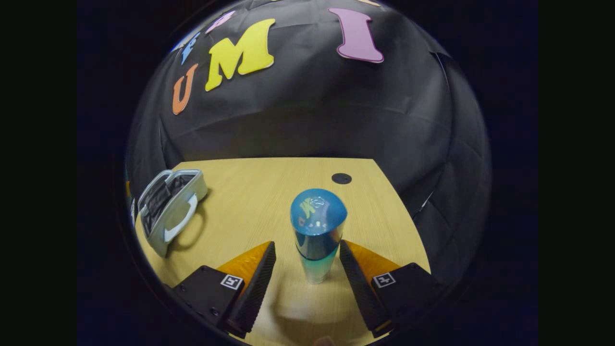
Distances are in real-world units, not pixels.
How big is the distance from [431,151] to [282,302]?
0.78 metres

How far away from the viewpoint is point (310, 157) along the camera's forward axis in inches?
24.45

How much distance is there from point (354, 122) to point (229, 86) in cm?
51.7

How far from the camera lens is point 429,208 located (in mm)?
641

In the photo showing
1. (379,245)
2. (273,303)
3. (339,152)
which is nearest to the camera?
(273,303)

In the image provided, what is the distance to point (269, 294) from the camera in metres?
0.18

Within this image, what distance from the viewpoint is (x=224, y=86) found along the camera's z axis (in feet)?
1.46

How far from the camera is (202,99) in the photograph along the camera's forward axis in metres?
0.48

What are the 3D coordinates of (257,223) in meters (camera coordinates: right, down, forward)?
(-0.105, 0.087, 0.324)

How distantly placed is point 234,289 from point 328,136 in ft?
1.91

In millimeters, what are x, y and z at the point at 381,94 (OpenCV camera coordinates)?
(268, -375, 420)

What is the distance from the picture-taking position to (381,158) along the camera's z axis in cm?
58.2

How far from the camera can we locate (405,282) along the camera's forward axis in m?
0.06

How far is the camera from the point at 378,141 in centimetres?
53.8

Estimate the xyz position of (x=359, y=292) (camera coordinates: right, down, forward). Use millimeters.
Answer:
(36, 80, 78)

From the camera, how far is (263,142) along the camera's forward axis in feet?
1.96

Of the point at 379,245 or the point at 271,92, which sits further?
the point at 271,92

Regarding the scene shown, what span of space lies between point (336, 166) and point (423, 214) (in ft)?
2.06

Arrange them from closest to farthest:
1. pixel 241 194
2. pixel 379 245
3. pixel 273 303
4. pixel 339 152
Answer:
pixel 273 303, pixel 379 245, pixel 241 194, pixel 339 152

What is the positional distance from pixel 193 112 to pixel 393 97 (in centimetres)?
85.0

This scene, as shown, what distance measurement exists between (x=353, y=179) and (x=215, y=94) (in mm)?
671

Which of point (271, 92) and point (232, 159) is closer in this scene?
point (271, 92)
